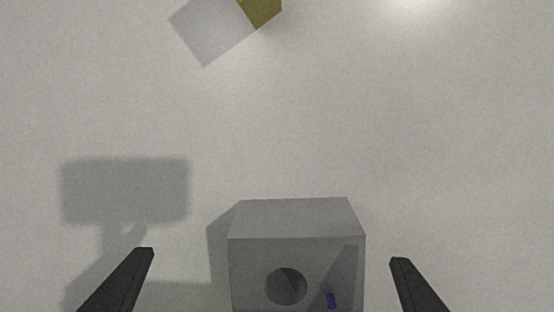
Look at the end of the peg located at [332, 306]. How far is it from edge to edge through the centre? About 5 mm
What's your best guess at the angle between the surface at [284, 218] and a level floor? About 90°
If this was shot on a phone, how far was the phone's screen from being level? About 14°
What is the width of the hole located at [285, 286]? About 23 mm
